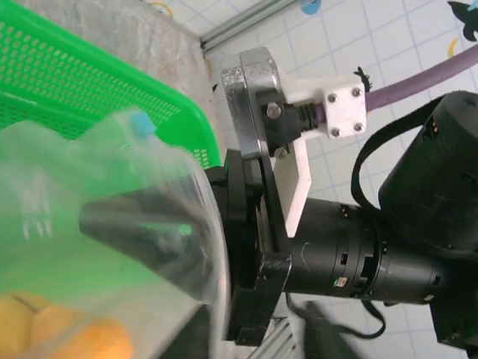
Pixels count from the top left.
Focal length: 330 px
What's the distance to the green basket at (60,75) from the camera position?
The camera is 369 mm from the green basket at (60,75).
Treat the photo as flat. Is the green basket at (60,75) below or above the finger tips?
The green basket at (60,75) appears above the finger tips in the photo.
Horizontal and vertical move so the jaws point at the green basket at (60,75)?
219 mm to the left and 32 mm up, roughly.
